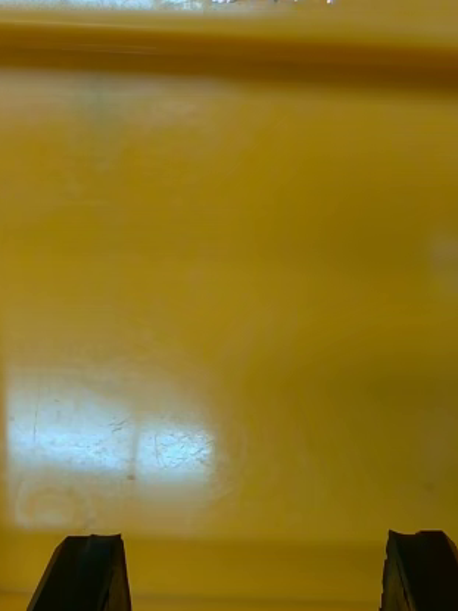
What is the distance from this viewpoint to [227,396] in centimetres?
26.2

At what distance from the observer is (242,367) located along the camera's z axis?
25.6cm

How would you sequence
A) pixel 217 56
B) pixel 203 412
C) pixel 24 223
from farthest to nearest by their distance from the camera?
1. pixel 203 412
2. pixel 24 223
3. pixel 217 56

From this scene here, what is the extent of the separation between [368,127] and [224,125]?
0.055m

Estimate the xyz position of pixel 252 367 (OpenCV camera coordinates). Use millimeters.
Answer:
(11, 27, 255)

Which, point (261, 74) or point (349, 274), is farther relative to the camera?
point (349, 274)

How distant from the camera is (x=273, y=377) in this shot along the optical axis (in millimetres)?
257

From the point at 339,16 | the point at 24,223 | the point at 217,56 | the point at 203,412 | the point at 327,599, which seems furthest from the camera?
the point at 327,599

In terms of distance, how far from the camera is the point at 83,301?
9.75 inches

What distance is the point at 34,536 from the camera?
11.75 inches

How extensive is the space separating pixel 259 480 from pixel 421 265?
12.7 cm

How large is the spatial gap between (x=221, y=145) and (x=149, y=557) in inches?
8.18

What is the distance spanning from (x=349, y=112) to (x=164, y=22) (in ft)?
0.293

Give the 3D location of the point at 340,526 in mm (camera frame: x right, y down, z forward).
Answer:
(55, 108, 286)

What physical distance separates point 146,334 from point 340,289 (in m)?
0.085

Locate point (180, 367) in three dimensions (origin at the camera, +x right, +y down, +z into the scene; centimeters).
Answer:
(-2.1, 2.7, 25.7)

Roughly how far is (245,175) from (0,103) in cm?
9.6

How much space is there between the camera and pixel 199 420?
0.267 metres

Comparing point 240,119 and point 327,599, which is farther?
point 327,599

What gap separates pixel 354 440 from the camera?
26.7cm

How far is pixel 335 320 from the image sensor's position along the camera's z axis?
24.5cm

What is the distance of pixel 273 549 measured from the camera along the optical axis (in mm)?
294
